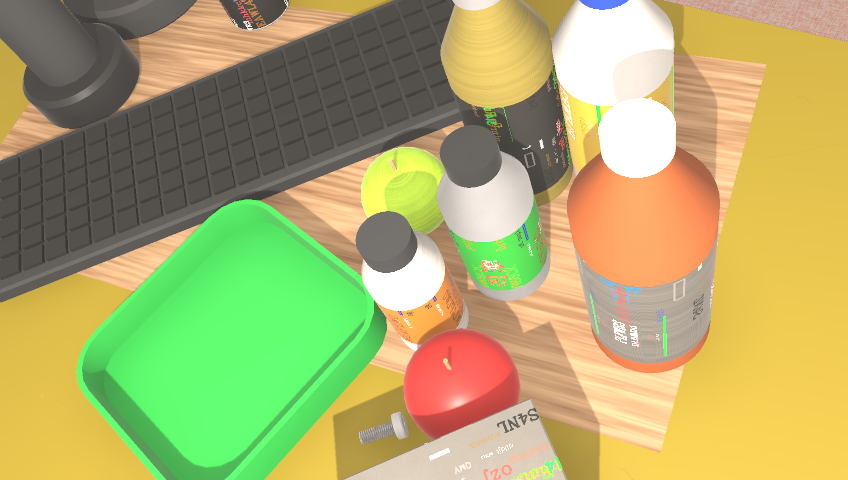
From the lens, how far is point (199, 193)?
60.4 centimetres

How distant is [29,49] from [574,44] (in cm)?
42.9

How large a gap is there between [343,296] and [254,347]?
0.217 feet

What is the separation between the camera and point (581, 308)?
1.654 ft

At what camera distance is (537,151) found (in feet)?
1.636

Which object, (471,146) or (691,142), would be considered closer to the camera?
(471,146)

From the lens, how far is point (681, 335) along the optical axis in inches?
17.14

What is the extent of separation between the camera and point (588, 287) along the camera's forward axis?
420 mm

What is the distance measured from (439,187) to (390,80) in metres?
0.178

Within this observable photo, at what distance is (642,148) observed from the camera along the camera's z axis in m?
0.330

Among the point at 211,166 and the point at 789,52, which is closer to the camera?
the point at 789,52

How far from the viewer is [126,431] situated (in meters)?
0.515

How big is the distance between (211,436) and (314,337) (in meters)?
0.087

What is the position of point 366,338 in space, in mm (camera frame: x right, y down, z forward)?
(-35, 59, 506)

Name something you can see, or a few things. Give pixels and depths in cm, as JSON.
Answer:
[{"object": "bolt", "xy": [386, 429], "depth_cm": 48.7}, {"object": "tray", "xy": [231, 348], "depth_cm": 54.9}]

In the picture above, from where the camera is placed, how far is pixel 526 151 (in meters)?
0.495

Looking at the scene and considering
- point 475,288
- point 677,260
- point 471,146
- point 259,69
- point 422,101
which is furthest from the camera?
point 259,69

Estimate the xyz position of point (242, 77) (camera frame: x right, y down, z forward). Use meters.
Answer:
(-0.141, -0.126, 0.652)
